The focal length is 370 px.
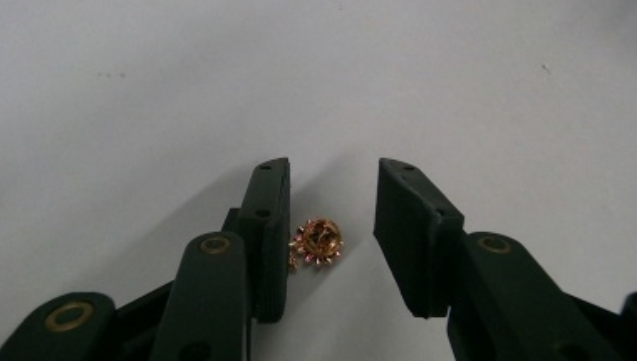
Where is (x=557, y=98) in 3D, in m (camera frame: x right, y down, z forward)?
(0.106, -0.036, 0.164)

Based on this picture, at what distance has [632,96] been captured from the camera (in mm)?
182

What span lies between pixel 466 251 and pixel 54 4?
0.130m

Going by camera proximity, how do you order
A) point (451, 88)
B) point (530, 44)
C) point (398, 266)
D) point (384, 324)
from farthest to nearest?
point (530, 44) → point (451, 88) → point (384, 324) → point (398, 266)

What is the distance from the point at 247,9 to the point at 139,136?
0.190ft

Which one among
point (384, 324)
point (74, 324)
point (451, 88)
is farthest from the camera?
point (451, 88)

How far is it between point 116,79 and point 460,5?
0.458ft

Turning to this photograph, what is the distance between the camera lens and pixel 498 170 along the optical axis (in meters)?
0.143

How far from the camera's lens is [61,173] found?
0.095 metres

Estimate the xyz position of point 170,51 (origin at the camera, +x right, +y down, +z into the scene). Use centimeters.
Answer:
(-4.7, -4.0, 11.3)

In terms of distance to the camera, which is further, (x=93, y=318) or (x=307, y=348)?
(x=307, y=348)

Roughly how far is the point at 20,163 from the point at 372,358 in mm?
112

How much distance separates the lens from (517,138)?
150 mm

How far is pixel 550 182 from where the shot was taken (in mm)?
151

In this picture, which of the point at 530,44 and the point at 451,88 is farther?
the point at 530,44

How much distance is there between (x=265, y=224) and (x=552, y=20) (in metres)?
0.182

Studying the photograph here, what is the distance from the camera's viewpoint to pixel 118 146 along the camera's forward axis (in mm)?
101

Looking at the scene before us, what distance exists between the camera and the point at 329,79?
0.423 feet

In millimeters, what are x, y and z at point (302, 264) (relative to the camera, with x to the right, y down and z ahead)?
(-5, 25, 110)

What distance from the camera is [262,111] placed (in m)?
0.118

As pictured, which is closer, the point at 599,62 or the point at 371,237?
the point at 371,237

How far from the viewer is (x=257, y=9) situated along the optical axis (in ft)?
0.416

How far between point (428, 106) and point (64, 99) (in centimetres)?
12.0
